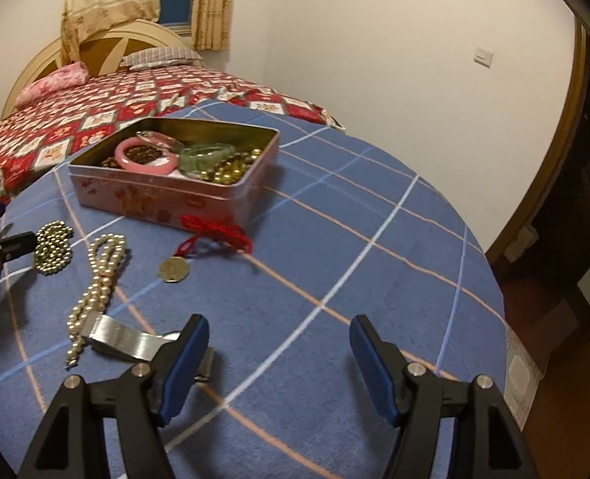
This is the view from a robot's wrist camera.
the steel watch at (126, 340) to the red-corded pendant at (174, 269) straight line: 7 cm
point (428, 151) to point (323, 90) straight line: 95 cm
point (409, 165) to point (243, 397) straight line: 147 cm
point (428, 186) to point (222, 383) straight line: 36 cm
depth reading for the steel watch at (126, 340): 11 cm
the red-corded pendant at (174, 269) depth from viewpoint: 17 cm
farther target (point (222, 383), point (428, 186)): point (428, 186)
